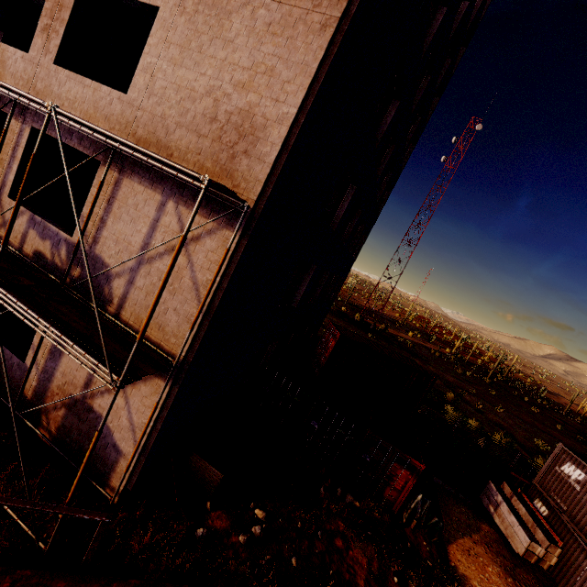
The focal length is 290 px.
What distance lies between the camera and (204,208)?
6.84m

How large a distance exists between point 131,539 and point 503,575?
13.4 m

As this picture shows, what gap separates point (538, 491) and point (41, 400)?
74.0 ft

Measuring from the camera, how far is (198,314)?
6586 millimetres

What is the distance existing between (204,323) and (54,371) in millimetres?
4920

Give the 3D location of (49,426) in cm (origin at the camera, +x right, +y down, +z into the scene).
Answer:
(-683, 371, 823)

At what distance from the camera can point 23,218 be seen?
852cm

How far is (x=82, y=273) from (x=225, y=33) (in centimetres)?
690

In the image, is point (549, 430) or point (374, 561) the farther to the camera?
point (549, 430)

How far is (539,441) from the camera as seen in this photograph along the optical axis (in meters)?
45.1

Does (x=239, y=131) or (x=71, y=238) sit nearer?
(x=239, y=131)

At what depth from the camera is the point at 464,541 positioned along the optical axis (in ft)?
40.4

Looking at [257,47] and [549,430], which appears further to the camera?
[549,430]

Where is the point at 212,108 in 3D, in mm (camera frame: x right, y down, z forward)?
(-1874, -4268, 6777)

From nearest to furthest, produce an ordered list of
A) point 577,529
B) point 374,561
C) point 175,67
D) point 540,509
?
point 175,67, point 374,561, point 577,529, point 540,509

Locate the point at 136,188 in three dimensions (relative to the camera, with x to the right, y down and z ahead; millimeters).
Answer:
(-3961, -2644, 7391)

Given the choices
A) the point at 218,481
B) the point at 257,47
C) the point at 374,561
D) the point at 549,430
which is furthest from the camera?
the point at 549,430

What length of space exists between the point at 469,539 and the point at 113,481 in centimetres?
1427

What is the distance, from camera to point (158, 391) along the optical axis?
7203 millimetres

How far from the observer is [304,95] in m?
6.16

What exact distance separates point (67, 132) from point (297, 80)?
6.54m

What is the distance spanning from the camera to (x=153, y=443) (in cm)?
746

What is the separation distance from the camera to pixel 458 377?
69500 millimetres
